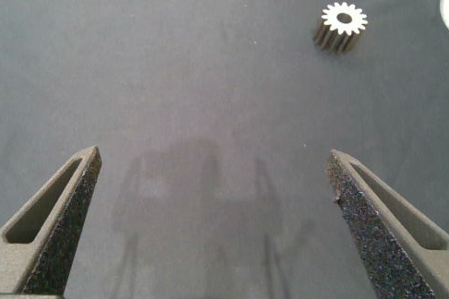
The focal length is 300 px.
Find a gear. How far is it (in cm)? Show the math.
Position in the image: (341, 24)
Edge pixels: (320, 19), (360, 36)
Size in pixels = √((360 - 320)² + (36 - 19)²) = 43 px
True size ≈ 3.9 cm
Depth = focal length × true size / size in pixels = 300 × 3.9 / 43 = 27.2 cm
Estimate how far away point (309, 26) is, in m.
0.312
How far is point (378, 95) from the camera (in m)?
0.279
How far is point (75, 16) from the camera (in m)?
0.322
